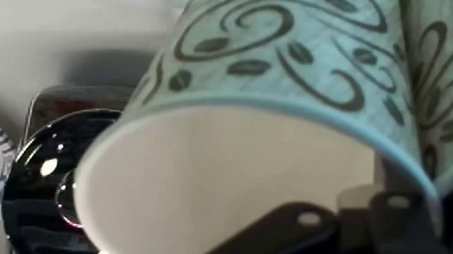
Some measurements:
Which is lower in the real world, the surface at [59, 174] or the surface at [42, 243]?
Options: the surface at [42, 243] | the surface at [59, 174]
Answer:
the surface at [59, 174]
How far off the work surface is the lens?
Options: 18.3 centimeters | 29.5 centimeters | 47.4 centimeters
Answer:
47.4 centimeters
